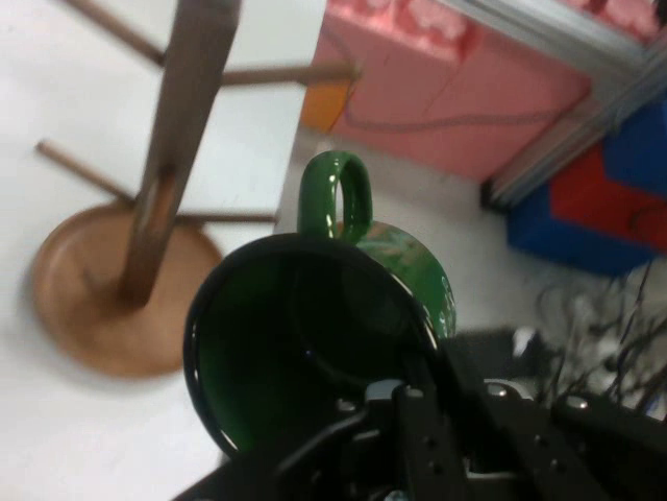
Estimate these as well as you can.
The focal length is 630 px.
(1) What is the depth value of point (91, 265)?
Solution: 49.5 cm from the camera.
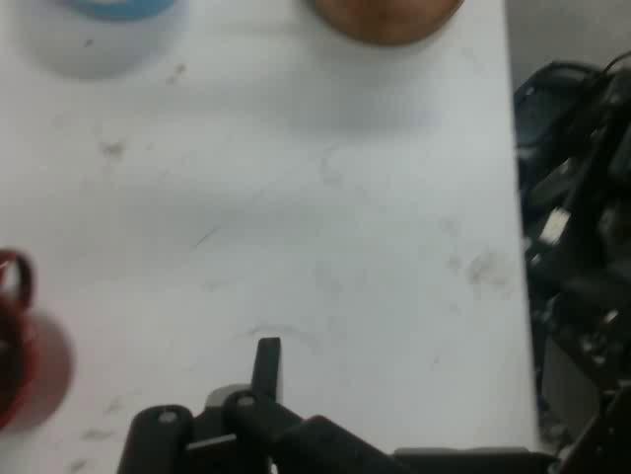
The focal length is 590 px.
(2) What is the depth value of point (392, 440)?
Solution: 43.9 cm from the camera.
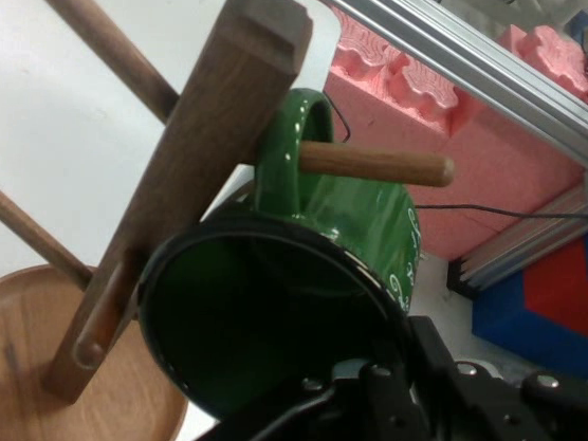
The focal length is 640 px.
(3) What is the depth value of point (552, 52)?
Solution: 105.1 cm from the camera.
